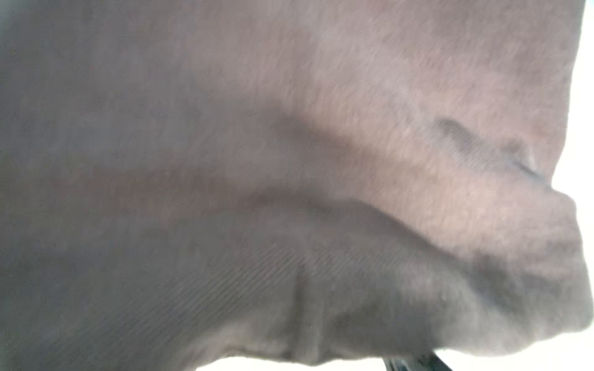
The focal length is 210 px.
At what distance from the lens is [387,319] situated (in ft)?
0.291

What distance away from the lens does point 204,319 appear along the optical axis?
0.241 ft

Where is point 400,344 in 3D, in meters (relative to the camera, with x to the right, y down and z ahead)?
(0.039, 0.047, 0.074)

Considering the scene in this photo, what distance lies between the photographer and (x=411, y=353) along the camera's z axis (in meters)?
0.068

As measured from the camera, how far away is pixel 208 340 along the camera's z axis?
0.075 meters

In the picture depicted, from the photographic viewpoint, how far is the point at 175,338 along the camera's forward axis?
7.1 cm

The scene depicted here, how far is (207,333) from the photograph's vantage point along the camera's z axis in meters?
0.074

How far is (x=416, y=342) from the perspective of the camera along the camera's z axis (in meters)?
0.090

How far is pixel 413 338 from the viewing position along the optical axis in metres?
0.090

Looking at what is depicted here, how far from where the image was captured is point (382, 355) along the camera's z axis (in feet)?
0.288

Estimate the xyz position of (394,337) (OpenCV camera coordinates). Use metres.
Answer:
(0.039, 0.047, 0.077)
